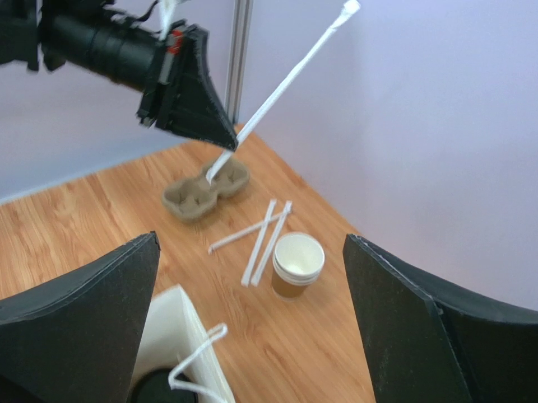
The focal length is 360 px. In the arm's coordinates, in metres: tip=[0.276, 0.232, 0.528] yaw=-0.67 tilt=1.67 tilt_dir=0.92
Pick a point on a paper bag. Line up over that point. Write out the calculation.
Paper bag: pixel (179, 339)
Going straight down, the gripper lands: below the image
Offset right in the image ≈ -0.048 m
Offset up in the image ≈ 0.107 m
Image right, in the arm's axes = (cos(yaw), sin(yaw)) = (cos(-0.67), sin(-0.67)) = (0.784, -0.621)
Image up, in the arm's axes = (-sin(yaw), cos(yaw)) = (0.621, 0.784)
Move = offset right × image right + offset up × image up = -0.048 × (0.784, -0.621) + 0.107 × (0.621, 0.784) = (0.029, 0.114) m
Goal = tip + move = (0.276, 0.232) + (0.029, 0.114) = (0.305, 0.346) m
Distance to move = √(0.029² + 0.114²) = 0.118 m
Lined up already (within 0.02 m)? 0.118 ≥ 0.02, so no
